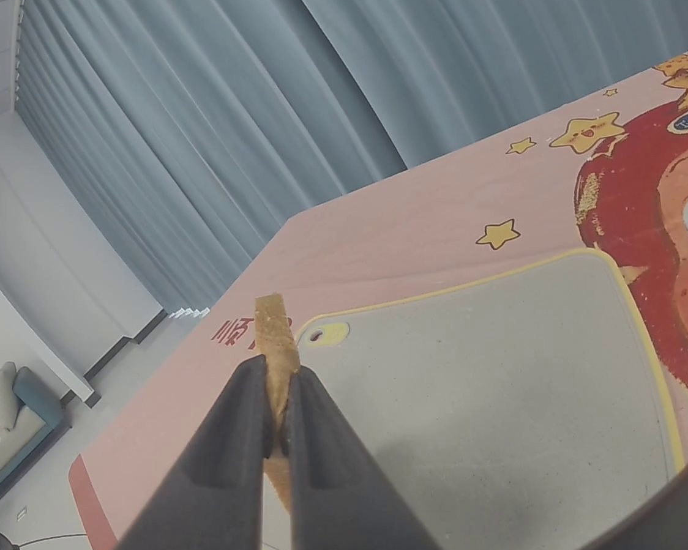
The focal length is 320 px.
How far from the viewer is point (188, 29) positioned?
0.85m

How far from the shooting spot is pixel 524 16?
584mm

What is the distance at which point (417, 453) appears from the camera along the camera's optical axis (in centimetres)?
16.4

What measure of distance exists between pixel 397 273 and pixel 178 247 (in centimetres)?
209.1

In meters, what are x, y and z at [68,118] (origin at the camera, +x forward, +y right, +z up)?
(1.551, -1.972, 1.057)

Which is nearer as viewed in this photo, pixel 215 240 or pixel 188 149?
pixel 188 149

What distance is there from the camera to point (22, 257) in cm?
213.2

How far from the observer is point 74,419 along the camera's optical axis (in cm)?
215.0

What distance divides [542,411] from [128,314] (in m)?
3.55

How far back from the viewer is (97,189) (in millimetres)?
2046

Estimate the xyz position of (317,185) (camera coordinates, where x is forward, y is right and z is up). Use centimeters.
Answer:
(121.0, -9.9, 35.0)

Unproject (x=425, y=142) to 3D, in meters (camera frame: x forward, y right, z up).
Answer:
(0.911, 0.258, 0.388)

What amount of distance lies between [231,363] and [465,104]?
86.6cm

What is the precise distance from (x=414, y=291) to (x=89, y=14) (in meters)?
1.94

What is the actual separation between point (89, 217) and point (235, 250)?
82.97 inches

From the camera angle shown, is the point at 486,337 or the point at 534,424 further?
the point at 486,337

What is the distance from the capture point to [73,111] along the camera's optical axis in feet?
4.83

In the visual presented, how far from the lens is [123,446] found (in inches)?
11.31

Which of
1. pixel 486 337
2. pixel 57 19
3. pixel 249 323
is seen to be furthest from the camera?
pixel 57 19

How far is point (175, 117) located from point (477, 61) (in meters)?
1.27

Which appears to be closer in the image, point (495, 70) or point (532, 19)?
point (532, 19)

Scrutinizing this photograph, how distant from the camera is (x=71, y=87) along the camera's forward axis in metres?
1.33

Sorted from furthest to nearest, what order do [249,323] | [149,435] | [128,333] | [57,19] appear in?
[128,333] > [57,19] > [249,323] > [149,435]
